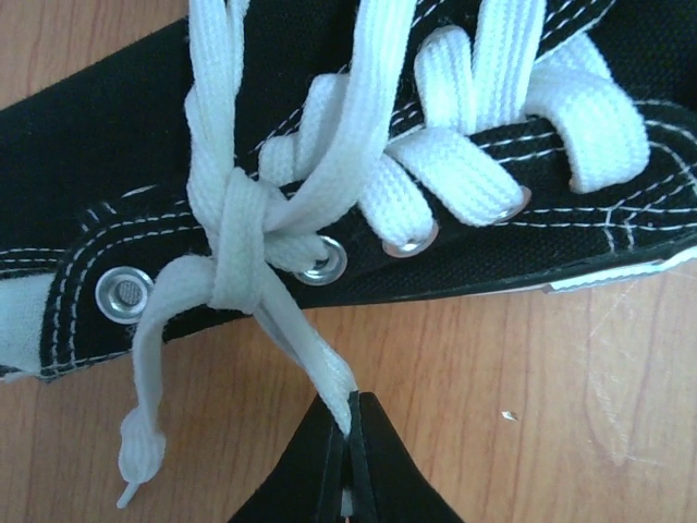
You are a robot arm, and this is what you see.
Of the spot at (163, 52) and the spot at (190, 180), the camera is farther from the spot at (163, 52).
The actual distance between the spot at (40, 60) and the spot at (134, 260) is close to 10.0 cm.
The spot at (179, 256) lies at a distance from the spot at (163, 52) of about 5.1 cm.
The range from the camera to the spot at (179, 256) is 7.8 cm.
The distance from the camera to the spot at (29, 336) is 8.9 cm.
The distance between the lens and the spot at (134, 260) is 7.9 cm.
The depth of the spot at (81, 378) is 13.2 cm.
